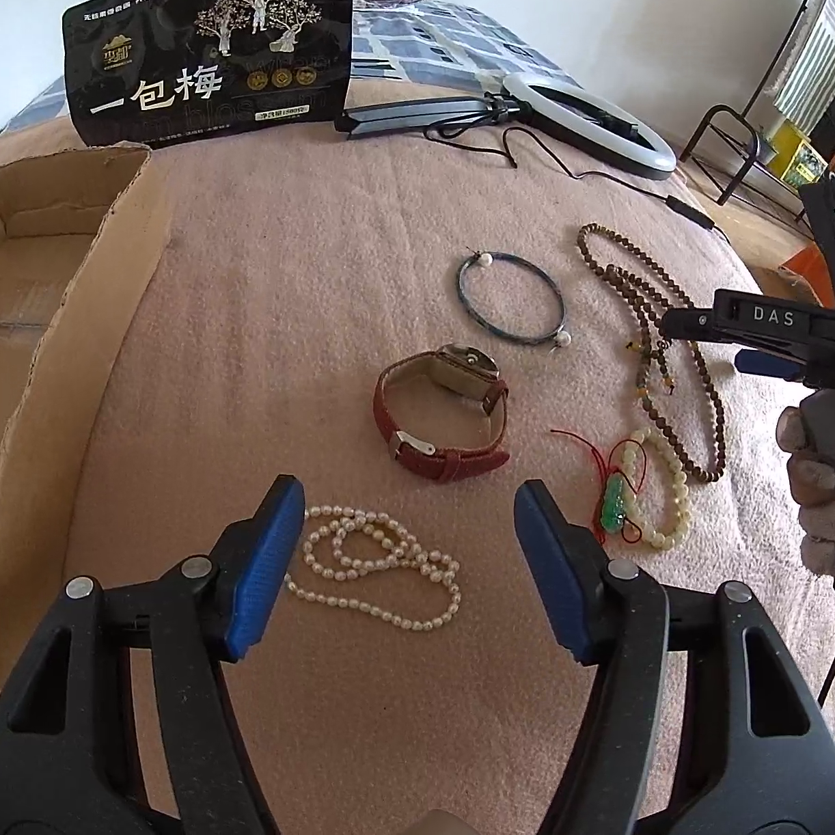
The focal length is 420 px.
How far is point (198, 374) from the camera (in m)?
0.178
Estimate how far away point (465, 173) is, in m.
0.305
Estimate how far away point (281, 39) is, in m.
0.240
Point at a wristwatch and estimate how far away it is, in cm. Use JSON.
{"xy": [466, 370], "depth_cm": 18.6}
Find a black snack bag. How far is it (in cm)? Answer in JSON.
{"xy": [234, 46], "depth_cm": 23.0}
